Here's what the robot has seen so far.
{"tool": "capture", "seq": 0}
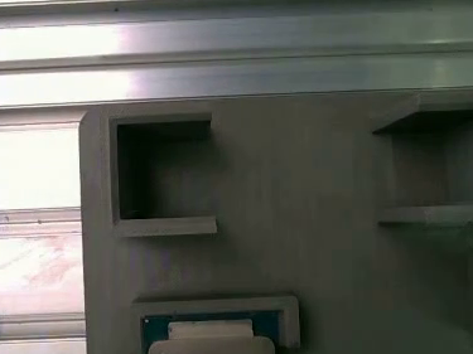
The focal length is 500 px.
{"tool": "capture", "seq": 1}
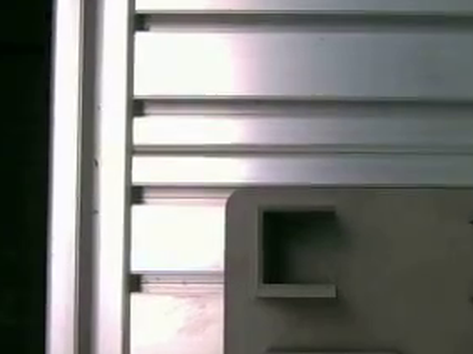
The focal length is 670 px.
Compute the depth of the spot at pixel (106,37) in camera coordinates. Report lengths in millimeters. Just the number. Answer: 321
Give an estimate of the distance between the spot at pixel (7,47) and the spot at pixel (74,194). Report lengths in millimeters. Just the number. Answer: 996
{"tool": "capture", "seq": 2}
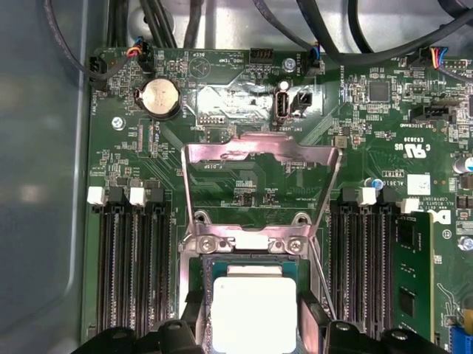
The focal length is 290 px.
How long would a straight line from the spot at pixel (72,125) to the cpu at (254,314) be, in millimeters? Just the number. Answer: 131
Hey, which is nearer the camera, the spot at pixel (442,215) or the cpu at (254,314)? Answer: cpu at (254,314)
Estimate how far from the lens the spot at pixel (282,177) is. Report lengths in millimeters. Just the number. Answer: 163
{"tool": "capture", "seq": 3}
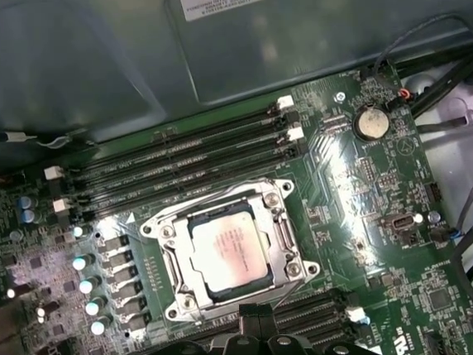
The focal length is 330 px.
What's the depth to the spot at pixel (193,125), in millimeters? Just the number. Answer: 216
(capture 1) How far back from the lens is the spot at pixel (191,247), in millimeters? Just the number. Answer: 303
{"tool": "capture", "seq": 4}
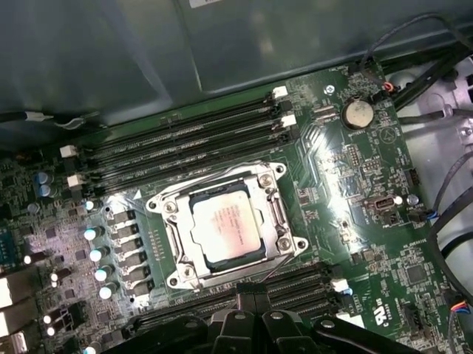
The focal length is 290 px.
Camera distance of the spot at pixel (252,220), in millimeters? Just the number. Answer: 201
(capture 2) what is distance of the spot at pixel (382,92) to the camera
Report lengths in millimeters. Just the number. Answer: 165
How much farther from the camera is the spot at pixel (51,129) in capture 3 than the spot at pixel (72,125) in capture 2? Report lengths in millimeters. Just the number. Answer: 30
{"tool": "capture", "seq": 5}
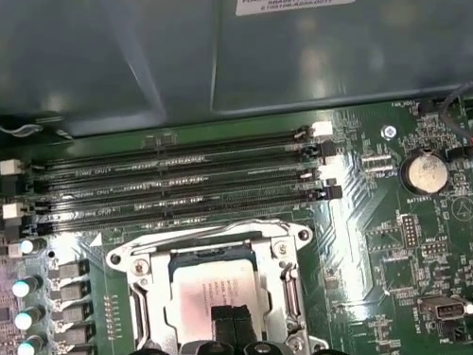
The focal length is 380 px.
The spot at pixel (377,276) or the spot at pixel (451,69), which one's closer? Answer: spot at pixel (451,69)
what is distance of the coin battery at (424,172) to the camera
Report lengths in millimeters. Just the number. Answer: 194
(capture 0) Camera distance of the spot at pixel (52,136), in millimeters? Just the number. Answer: 186
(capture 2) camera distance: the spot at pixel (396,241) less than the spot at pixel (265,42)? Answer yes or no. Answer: yes
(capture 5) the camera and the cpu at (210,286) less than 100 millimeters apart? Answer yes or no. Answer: no
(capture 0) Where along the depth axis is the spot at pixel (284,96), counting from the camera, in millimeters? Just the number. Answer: 196
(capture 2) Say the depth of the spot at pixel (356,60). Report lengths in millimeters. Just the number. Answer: 155
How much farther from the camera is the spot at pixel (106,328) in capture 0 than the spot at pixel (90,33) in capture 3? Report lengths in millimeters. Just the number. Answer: 68
